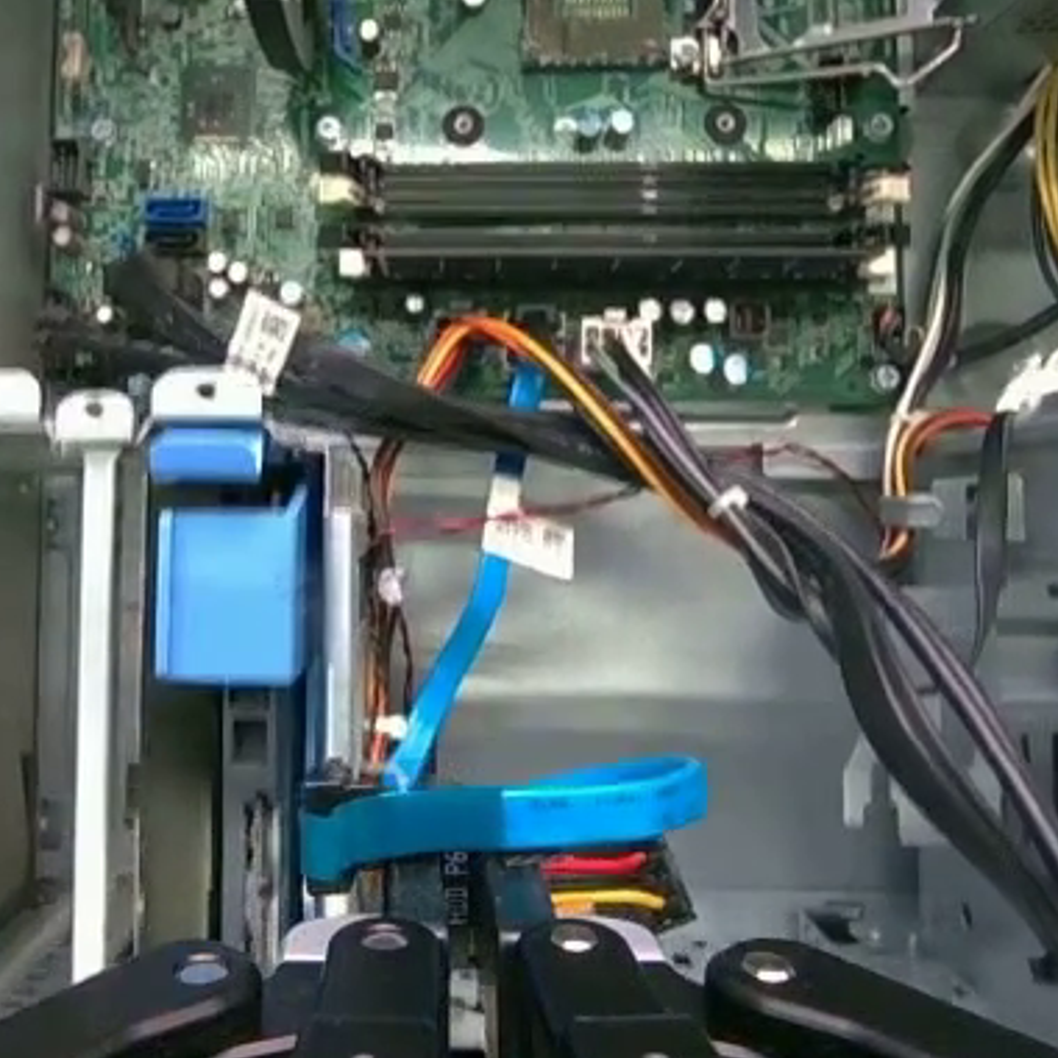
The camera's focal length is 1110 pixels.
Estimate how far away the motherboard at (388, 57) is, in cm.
32.4
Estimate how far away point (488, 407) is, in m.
0.261
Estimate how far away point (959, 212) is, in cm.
30.6
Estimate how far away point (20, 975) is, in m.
0.240
